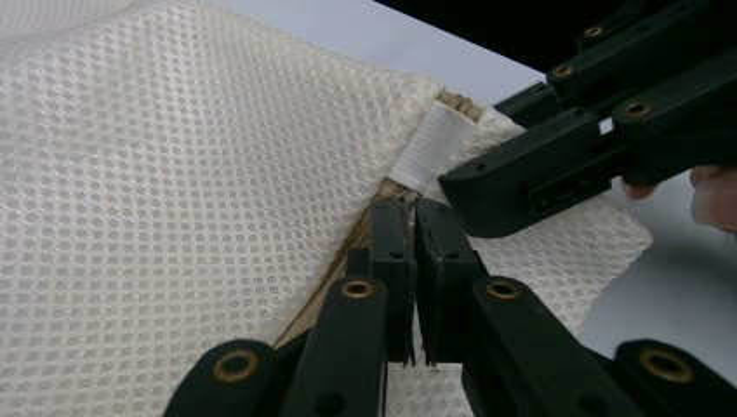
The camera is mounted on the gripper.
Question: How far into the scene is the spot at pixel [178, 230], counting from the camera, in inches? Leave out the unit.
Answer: 5.5

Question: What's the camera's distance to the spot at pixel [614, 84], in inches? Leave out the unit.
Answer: 5.1

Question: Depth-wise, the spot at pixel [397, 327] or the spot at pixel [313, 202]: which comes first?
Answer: spot at pixel [397, 327]

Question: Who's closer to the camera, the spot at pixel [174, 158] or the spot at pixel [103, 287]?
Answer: spot at pixel [103, 287]

